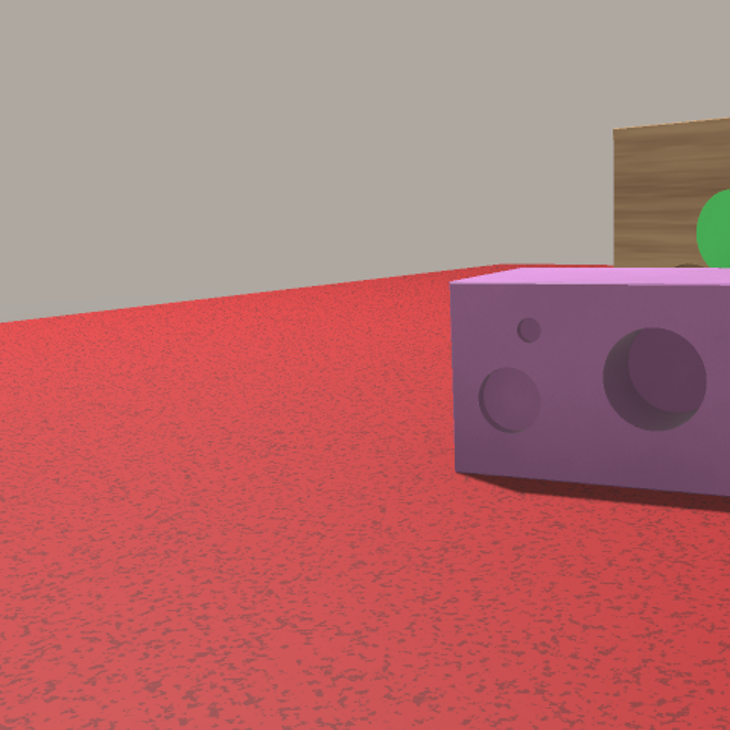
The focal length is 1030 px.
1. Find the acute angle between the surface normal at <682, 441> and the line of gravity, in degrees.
approximately 90°
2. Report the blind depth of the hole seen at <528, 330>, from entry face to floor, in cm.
approximately 0.3 centimetres
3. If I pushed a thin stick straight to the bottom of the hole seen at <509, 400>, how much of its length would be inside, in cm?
approximately 0.4 centimetres
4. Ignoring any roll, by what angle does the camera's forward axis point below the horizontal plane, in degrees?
approximately 9°
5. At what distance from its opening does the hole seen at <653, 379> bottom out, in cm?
approximately 2.9 centimetres
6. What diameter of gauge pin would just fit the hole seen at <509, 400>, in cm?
approximately 2.2 centimetres
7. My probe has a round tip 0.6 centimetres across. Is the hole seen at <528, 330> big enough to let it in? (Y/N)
Y
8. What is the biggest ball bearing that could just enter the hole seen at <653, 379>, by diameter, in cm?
approximately 3.2 centimetres
